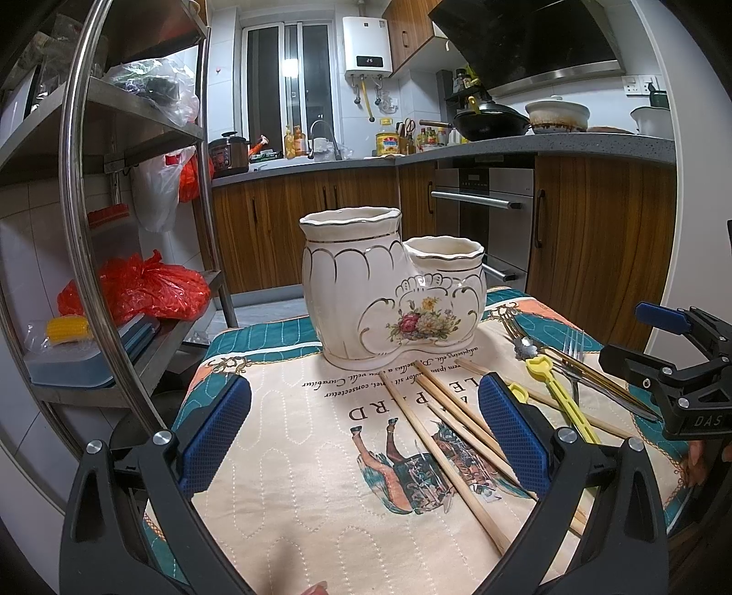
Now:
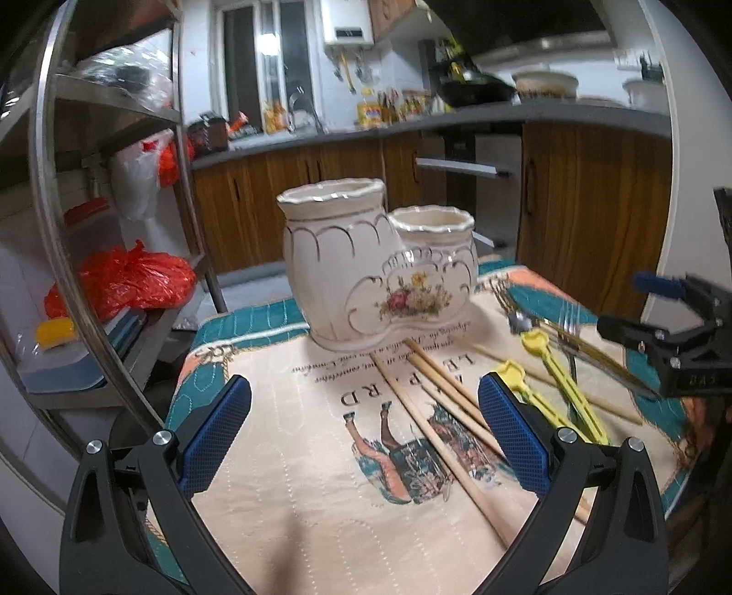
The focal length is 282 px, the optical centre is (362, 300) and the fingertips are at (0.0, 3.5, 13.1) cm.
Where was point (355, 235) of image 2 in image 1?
[371, 259]
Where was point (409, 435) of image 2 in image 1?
[413, 449]
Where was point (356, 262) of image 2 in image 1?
[370, 284]
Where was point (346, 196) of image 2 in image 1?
[364, 221]
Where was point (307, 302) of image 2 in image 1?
[322, 320]
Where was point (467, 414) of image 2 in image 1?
[471, 433]
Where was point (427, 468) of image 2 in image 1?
[429, 481]
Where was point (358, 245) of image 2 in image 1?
[374, 268]
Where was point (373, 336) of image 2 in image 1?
[383, 356]
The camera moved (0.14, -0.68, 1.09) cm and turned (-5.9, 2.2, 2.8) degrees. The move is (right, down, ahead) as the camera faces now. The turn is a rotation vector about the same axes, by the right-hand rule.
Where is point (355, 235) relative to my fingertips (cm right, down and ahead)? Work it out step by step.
Match in image 1: (371, 259)
Lens distortion: small
Without the rotation = (371, 259) rotated by (5.9, -2.2, -2.8) degrees = (357, 229)
Disparity in y = 229 − 235 = -6 px, too small to triangulate
Estimated depth ≈ 18.9 cm
Right of the camera = (x − centre x) × depth ÷ focal length = (355 − 362) × 18.9 ÷ 282 = -0.5 cm
Down from the camera = (y − centre y) × depth ÷ focal length = (235 − 300) × 18.9 ÷ 282 = -4.4 cm
Offset = (right, down, depth) − fingertips = (-0.5, -4.4, 18.9) − (0.0, 3.5, 13.1) = (-0.5, -7.9, 5.8) cm
Between the fingers? no
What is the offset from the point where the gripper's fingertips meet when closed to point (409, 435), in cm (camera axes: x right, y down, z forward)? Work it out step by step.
Match in image 1: (413, 449)
Lens distortion: too large to triangulate
Estimated depth ≈ 16.1 cm
Right of the camera ≈ 2.9 cm
Down from the camera ≈ 8.5 cm
Offset = (right, down, depth) − fingertips = (2.9, 8.5, 16.1) − (0.0, 3.5, 13.1) = (2.9, 5.0, 3.0) cm
Between the fingers? no
